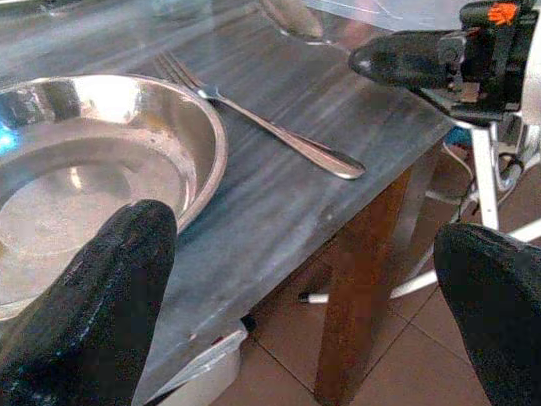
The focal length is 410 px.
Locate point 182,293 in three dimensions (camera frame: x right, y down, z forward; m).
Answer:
(-0.036, 0.037, 0.169)

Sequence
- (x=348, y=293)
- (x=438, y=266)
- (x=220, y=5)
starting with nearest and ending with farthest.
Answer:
(x=438, y=266)
(x=220, y=5)
(x=348, y=293)

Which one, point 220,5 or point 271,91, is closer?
point 271,91

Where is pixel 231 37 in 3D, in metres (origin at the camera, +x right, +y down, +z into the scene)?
(-0.035, -0.151, 0.369)

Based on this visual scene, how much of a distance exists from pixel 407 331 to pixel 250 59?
2.728ft

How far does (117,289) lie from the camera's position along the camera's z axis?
0.07 m

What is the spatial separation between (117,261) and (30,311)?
15 mm

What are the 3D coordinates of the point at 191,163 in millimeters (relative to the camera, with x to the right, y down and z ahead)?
(-42, -21, 217)

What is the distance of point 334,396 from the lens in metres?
0.72

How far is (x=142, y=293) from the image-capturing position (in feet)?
0.27

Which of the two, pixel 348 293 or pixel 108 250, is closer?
pixel 108 250

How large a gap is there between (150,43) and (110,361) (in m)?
0.35

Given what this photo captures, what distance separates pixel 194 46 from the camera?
0.35 meters

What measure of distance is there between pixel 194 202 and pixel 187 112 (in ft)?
0.25

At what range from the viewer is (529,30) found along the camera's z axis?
0.588ft

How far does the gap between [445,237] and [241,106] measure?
0.20 m

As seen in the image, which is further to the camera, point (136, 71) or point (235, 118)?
point (136, 71)

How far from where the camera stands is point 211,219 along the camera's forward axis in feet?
0.65

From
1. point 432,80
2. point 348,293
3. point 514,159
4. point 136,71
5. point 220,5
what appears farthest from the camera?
point 514,159

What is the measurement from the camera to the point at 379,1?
44.5cm

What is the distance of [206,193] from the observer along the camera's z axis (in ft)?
0.57

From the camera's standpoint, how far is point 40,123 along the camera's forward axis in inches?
9.17

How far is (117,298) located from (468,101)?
0.21 metres
